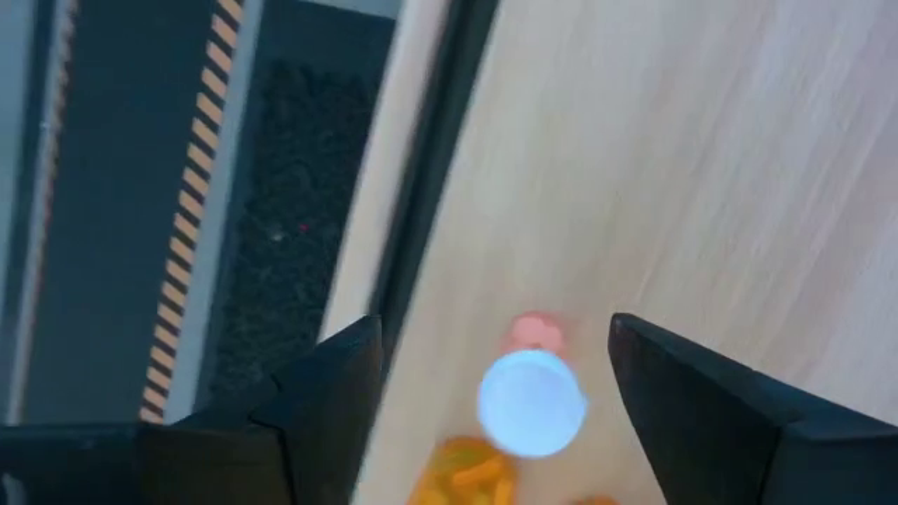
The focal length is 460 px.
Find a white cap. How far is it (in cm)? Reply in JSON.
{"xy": [531, 400], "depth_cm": 11.2}
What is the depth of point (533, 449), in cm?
11.3
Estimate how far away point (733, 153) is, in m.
0.151
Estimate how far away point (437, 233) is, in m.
0.173
